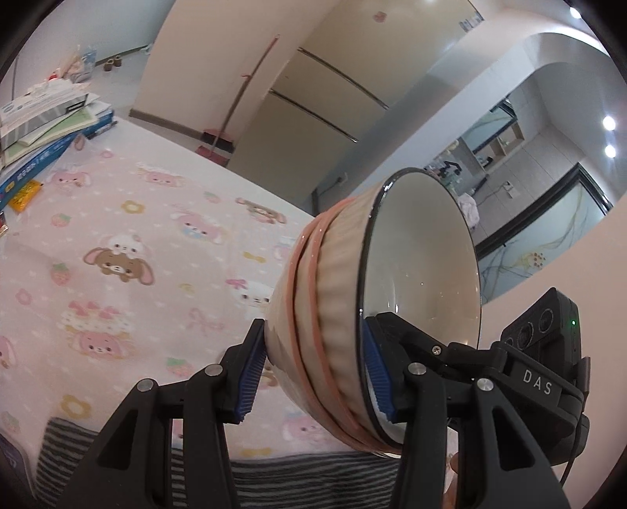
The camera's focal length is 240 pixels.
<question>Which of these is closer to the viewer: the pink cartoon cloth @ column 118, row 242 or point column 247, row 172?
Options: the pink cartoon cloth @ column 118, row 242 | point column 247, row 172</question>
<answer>the pink cartoon cloth @ column 118, row 242</answer>
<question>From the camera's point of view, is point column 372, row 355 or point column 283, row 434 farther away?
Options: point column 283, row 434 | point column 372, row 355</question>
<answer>point column 283, row 434</answer>
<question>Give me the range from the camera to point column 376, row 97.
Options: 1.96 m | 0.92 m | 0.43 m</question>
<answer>0.92 m</answer>
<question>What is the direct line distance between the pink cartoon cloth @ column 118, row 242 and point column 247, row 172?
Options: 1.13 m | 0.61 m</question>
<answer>1.13 m</answer>
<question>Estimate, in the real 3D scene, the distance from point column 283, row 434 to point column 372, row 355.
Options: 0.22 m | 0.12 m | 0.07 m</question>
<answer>0.22 m</answer>
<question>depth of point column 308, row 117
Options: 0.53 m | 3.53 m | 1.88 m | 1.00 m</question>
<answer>1.00 m</answer>
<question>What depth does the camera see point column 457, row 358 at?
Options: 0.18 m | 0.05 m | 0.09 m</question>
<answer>0.09 m</answer>
